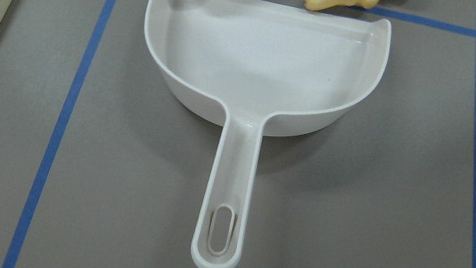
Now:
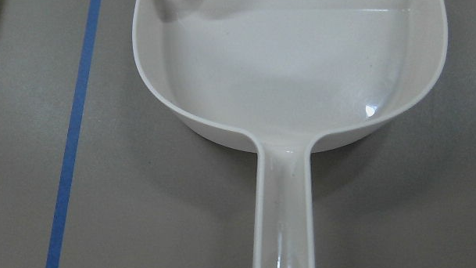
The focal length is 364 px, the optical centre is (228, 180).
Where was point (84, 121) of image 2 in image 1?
[89, 74]
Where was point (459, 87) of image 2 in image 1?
[393, 110]
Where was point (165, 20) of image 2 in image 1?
[173, 8]
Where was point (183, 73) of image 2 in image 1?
[179, 53]
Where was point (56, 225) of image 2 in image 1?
[48, 153]
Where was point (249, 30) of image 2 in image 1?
[240, 31]
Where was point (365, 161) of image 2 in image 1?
[310, 152]
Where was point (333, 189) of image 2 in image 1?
[281, 168]
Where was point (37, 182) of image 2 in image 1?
[39, 116]
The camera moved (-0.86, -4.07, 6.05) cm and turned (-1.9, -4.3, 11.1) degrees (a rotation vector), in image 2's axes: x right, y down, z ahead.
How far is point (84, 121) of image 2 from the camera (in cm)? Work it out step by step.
In image 1: (89, 74)
Lens distortion: small
Corrected for the turn = (89, 74) rotated by (1.9, 4.3, -11.1) degrees = (100, 90)
Parallax in y = 90 - 121 = -31 px
Pixels from centre = 90 - 180 = -90 px
Depth = (focal length × move down - pixels from centre × move ahead) / parallax = (364 × (-4.07) - (-90) × 6.05) / (-31) = (-1481.48 - (-544.5)) / (-31) = -936.98 / (-31) = 30.2 cm
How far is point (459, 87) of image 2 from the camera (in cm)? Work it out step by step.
In image 1: (393, 110)
Lens distortion: small
Corrected for the turn = (393, 110) rotated by (1.9, 4.3, -11.1) degrees = (410, 60)
Parallax in x = 410 - 459 = -49 px
Pixels from centre = 410 - 228 = 182 px
Depth = (focal length × move right - pixels from centre × move ahead) / parallax = (364 × (-0.86) - 182 × 6.05) / (-49) = (-313.04 - 1101.1) / (-49) = -1414.14 / (-49) = 28.9 cm
